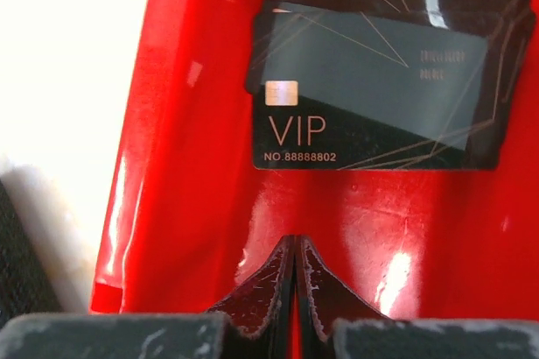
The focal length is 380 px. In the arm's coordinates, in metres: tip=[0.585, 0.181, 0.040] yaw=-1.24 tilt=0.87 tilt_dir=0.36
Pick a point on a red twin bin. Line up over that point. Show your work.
Red twin bin: at (535, 240)
Where the gripper would land: (297, 237)
Error right in the image ~ 0.082 m
Error up in the image ~ 0.004 m
Image right, in the arm's axes = (cos(yaw), sin(yaw)) = (cos(-1.24), sin(-1.24)) = (0.325, -0.946)
Image up, in the arm's axes = (-sin(yaw), cos(yaw)) = (0.946, 0.325)
Move = error right * image right + error up * image up = 0.082 * (0.325, -0.946) + 0.004 * (0.946, 0.325) = (0.030, -0.076) m
Goal = tip + move = (0.585, 0.181) + (0.030, -0.076) = (0.615, 0.105) m
Distance to move = sqrt(0.030**2 + (-0.076)**2) = 0.082 m
Lined up before moving (within 0.02 m)? 0.082 >= 0.02, so no
